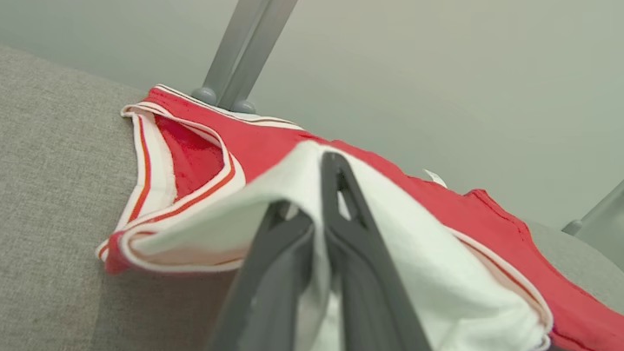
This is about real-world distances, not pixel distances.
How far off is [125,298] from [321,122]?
59.2 cm

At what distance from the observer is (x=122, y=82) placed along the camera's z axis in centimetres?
63.4

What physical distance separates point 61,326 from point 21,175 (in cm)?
8.9

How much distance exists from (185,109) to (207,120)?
2.1 centimetres

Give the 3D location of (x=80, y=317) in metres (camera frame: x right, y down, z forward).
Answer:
(-0.098, 0.060, 0.179)

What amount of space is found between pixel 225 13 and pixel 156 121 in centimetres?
35.5

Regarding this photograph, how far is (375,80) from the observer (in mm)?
725

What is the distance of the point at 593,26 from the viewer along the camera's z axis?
2.453 ft

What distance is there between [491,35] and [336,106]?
292 millimetres

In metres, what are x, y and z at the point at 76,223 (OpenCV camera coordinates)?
(-0.118, 0.024, 0.212)

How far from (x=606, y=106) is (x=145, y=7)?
35.98 inches

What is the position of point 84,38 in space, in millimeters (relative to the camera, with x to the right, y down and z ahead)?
(-324, -195, 582)

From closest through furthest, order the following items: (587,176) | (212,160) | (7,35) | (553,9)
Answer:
(212,160) < (7,35) < (553,9) < (587,176)

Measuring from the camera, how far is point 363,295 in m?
0.071

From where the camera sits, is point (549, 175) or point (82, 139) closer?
point (82, 139)

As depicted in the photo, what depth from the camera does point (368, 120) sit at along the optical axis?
776 millimetres

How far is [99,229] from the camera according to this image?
0.705 feet

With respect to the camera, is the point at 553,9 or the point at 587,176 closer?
the point at 553,9

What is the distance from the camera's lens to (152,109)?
0.310 m

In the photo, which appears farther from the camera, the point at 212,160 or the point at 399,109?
the point at 399,109

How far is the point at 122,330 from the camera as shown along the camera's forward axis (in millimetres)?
184

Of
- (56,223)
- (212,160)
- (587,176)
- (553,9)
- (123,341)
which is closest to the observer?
(123,341)

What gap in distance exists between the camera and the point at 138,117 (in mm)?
301
